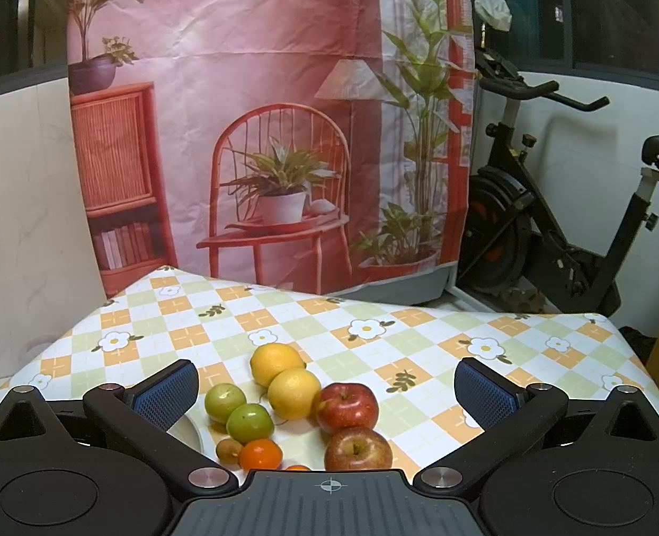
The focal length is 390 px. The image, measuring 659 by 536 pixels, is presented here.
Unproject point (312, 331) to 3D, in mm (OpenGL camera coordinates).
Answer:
(-26, -95, -591)

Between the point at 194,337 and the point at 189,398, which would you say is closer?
the point at 189,398

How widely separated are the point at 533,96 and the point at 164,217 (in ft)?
3.54

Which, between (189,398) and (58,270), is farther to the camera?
(58,270)

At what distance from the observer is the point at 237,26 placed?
2.765 ft

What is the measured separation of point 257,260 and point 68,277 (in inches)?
26.55

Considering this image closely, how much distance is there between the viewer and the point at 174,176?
923 mm

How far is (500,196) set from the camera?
1.34m

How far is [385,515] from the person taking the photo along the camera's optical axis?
0.05 meters

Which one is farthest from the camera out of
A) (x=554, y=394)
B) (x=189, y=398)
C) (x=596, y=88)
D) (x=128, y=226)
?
(x=596, y=88)

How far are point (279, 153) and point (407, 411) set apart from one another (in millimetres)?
800

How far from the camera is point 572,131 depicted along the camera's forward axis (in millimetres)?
1281

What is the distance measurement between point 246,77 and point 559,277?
117.8 centimetres

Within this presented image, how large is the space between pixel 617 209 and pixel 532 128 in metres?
0.52

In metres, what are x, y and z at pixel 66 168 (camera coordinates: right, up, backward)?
(-0.821, 0.311, -1.010)

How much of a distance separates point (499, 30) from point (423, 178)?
3.194 feet

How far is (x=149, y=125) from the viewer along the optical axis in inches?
33.09

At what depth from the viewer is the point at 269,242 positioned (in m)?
1.12

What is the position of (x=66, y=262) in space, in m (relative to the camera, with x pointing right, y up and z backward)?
(-0.874, 0.018, -1.107)

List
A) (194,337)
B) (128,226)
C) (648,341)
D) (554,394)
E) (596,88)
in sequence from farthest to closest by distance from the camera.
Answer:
(596,88) > (648,341) > (128,226) > (194,337) > (554,394)

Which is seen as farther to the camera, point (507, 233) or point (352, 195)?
point (507, 233)

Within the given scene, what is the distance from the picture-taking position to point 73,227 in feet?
3.55

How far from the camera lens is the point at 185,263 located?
1019mm
